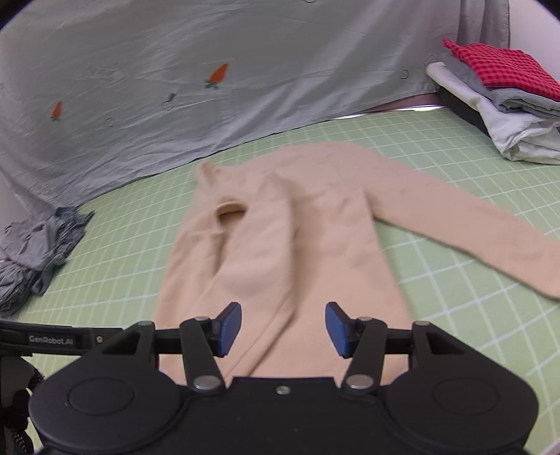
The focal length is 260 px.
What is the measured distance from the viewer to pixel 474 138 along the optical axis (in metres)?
0.40

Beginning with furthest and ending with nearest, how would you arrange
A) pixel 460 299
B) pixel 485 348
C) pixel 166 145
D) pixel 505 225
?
pixel 166 145 > pixel 505 225 > pixel 460 299 > pixel 485 348

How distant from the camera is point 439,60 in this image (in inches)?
17.50

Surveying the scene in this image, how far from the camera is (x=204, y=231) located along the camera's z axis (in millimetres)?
334

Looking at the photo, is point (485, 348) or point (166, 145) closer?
point (485, 348)

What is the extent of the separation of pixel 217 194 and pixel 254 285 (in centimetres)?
19.5

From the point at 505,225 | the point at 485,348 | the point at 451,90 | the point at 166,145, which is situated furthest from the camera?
the point at 166,145

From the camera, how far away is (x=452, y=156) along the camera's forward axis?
1.221 feet

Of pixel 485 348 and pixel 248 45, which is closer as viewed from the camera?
pixel 485 348

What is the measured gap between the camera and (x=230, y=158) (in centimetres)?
53.5

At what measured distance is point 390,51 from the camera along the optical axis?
0.44 m

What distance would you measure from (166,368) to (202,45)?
586mm

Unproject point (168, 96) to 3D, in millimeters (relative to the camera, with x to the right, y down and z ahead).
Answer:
(-275, -345, 498)

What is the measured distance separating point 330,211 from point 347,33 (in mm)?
432

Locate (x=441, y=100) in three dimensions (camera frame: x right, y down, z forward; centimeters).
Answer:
(39.9, -36.9, 50.9)

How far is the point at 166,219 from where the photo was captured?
16.97 inches

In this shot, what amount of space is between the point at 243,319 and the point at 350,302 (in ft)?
0.35

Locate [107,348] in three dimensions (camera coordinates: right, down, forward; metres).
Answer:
(-0.058, 0.034, 0.065)

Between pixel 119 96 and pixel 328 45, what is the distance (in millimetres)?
508

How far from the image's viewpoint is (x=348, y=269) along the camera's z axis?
0.27 metres

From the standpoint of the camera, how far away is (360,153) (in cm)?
42.6

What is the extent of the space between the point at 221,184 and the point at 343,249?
0.25m

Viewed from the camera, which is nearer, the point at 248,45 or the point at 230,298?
the point at 230,298
